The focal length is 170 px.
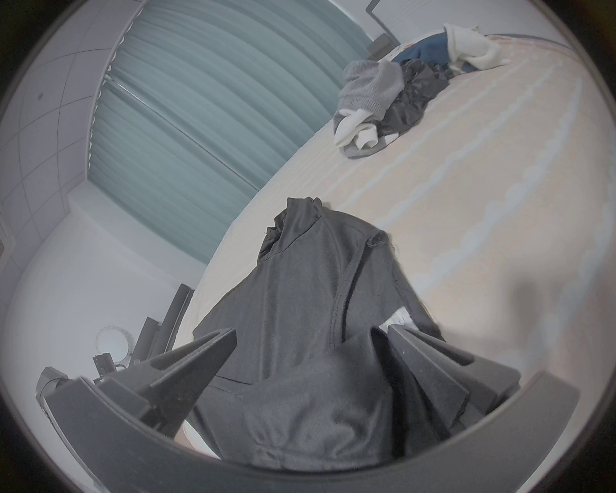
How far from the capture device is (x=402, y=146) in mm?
207

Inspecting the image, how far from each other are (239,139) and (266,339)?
63.98 inches

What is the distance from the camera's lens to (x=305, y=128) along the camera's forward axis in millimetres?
1225

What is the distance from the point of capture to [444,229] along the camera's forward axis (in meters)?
0.110

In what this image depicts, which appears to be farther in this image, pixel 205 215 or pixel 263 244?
pixel 205 215

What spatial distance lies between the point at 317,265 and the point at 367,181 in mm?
143

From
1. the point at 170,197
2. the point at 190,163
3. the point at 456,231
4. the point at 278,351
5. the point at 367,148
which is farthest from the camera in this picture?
the point at 170,197

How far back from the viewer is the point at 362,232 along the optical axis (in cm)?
16.6

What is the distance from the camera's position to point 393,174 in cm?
19.2

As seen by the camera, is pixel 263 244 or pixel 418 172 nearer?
pixel 418 172

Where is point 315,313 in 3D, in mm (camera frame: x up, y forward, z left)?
(-67, 159, -8)

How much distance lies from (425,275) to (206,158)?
1880mm

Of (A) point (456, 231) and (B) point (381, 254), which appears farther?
(B) point (381, 254)

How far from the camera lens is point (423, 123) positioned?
0.195 m

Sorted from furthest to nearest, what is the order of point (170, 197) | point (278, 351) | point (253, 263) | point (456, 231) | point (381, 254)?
1. point (170, 197)
2. point (253, 263)
3. point (278, 351)
4. point (381, 254)
5. point (456, 231)

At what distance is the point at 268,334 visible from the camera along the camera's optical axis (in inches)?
7.46

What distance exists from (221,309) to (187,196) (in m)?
1.885

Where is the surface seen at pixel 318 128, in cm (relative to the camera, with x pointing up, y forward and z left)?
(99.9, 122.1, -9.3)

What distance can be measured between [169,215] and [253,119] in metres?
1.648

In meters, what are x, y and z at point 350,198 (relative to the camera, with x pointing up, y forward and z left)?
(0.071, 0.235, -0.062)

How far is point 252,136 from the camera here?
1259 millimetres

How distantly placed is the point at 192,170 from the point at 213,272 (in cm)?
133.8

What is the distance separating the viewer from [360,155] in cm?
28.9
